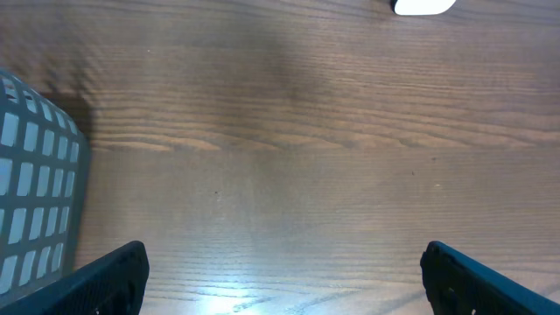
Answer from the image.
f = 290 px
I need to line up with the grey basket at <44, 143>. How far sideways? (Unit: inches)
left: 8.3 inches
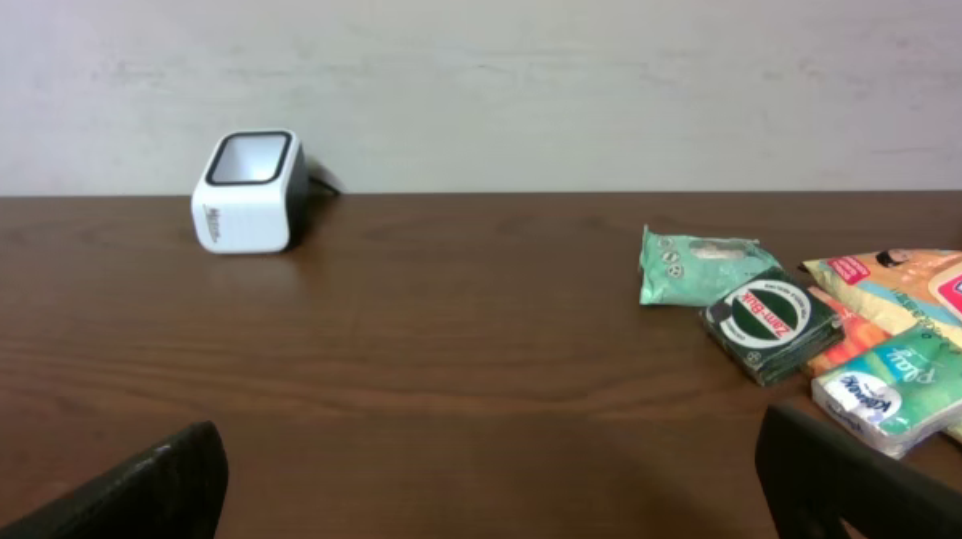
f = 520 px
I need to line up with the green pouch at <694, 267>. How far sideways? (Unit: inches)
right: 6.6 inches
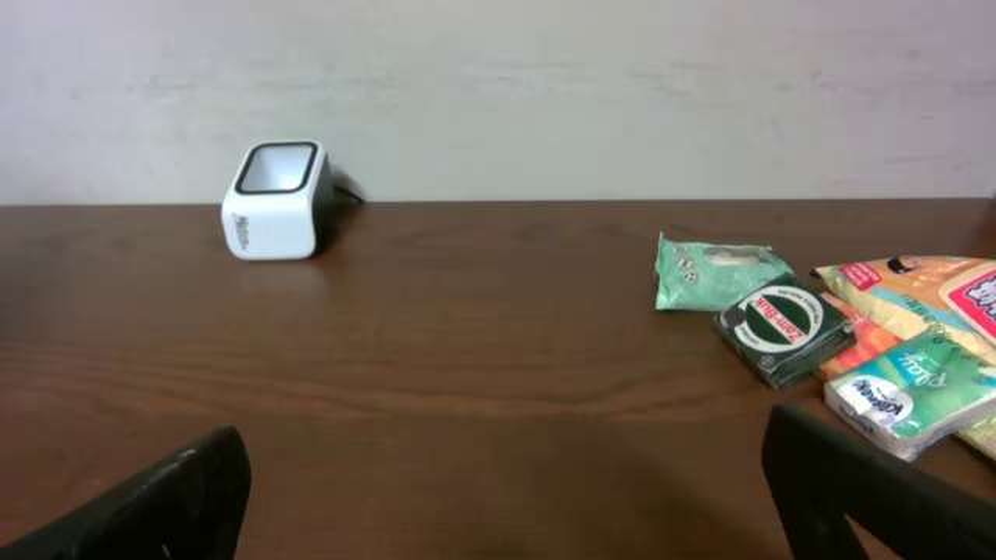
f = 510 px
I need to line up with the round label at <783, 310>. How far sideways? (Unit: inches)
right: 8.0 inches
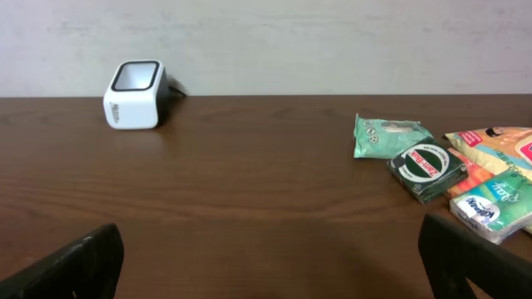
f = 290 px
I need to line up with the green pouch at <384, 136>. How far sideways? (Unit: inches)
right: 6.6 inches
